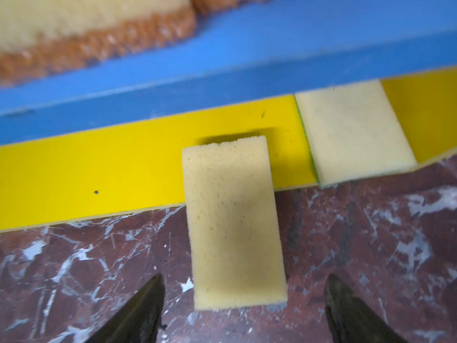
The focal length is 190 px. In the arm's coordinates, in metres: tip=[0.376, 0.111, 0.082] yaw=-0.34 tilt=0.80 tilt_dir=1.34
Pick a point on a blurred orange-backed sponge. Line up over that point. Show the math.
Blurred orange-backed sponge: pixel (78, 39)
Going straight down, the gripper lands at: (247, 270)
Error right in the image ≈ -0.022 m
Error up in the image ≈ 0.054 m
Image right, in the arm's axes = (cos(yaw), sin(yaw)) = (cos(-0.34), sin(-0.34)) = (0.943, -0.333)
Image up, in the arm's axes = (-sin(yaw), cos(yaw)) = (0.333, 0.943)
Move = error right × image right + error up × image up = -0.022 × (0.943, -0.333) + 0.054 × (0.333, 0.943) = (-0.003, 0.058) m
New position = tip + move = (0.376, 0.111) + (-0.003, 0.058) = (0.373, 0.169) m
Length of the move = √((-0.003)² + 0.058²) = 0.058 m
Already lined up (within 0.02 m)? 0.058 ≥ 0.02, so no
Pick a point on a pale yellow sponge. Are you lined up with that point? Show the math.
Pale yellow sponge: pixel (233, 226)
Going straight down, the gripper lands at: (247, 270)
Error right in the image ≈ -0.009 m
Error up in the image ≈ 0.028 m
Image right, in the arm's axes = (cos(yaw), sin(yaw)) = (cos(-0.34), sin(-0.34)) = (0.943, -0.333)
Image up, in the arm's axes = (-sin(yaw), cos(yaw)) = (0.333, 0.943)
Move = error right × image right + error up × image up = -0.009 × (0.943, -0.333) + 0.028 × (0.333, 0.943) = (0.001, 0.029) m
New position = tip + move = (0.376, 0.111) + (0.001, 0.029) = (0.377, 0.140) m
Length of the move = √(0.001² + 0.029²) = 0.029 m
Lined up (within 0.02 m)? 0.029 ≥ 0.02, so no
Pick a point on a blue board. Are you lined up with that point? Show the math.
Blue board: pixel (242, 59)
Going straight down, the gripper lands at: (247, 270)
Error right in the image ≈ 0.009 m (measured in the arm's xy plane; from this camera angle, the point appears left of the landing spot)
Error up in the image ≈ 0.054 m
Image right, in the arm's axes = (cos(yaw), sin(yaw)) = (cos(-0.34), sin(-0.34)) = (0.943, -0.333)
Image up, in the arm's axes = (-sin(yaw), cos(yaw)) = (0.333, 0.943)
Move = error right × image right + error up × image up = 0.009 × (0.943, -0.333) + 0.054 × (0.333, 0.943) = (0.026, 0.048) m
New position = tip + move = (0.376, 0.111) + (0.026, 0.048) = (0.402, 0.159) m
Length of the move = √(0.026² + 0.048²) = 0.055 m
Lined up (within 0.02 m)? 0.055 ≥ 0.02, so no
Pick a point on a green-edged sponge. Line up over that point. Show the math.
Green-edged sponge: pixel (355, 133)
Going straight down, the gripper lands at: (247, 270)
Error right in the image ≈ 0.089 m
Error up in the image ≈ 0.093 m
Image right, in the arm's axes = (cos(yaw), sin(yaw)) = (cos(-0.34), sin(-0.34)) = (0.943, -0.333)
Image up, in the arm's axes = (-sin(yaw), cos(yaw)) = (0.333, 0.943)
Move = error right × image right + error up × image up = 0.089 × (0.943, -0.333) + 0.093 × (0.333, 0.943) = (0.115, 0.058) m
New position = tip + move = (0.376, 0.111) + (0.115, 0.058) = (0.491, 0.169) m
Length of the move = √(0.115² + 0.058²) = 0.129 m
Already lined up (within 0.02 m)? 0.129 ≥ 0.02, so no
